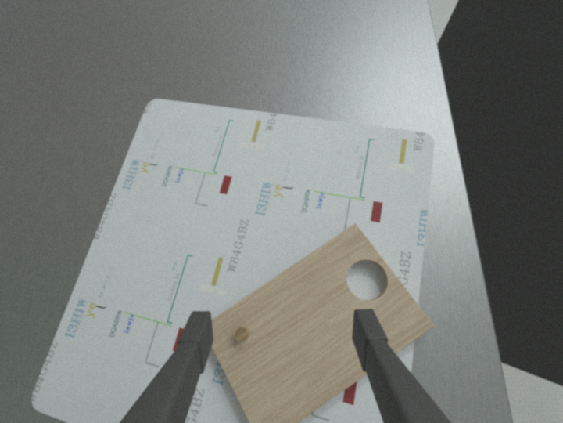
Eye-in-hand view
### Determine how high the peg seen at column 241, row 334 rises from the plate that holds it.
1 centimeter

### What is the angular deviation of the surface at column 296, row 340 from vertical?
90 deg

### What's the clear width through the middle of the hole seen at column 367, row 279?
4 centimeters

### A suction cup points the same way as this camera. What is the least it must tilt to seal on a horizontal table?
17 deg

